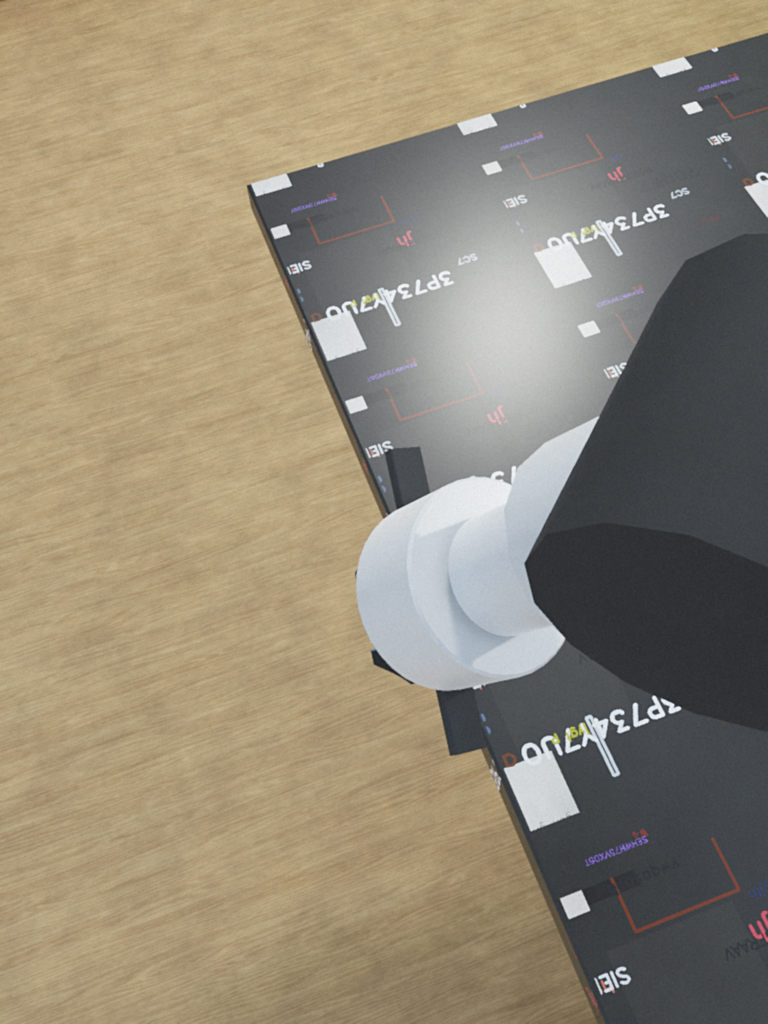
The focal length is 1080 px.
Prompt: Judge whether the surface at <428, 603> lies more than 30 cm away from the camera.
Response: Yes

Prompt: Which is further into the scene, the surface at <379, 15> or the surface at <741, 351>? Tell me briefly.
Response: The more distant is the surface at <379, 15>.

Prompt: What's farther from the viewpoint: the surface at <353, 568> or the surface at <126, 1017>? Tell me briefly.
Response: It would be the surface at <353, 568>.

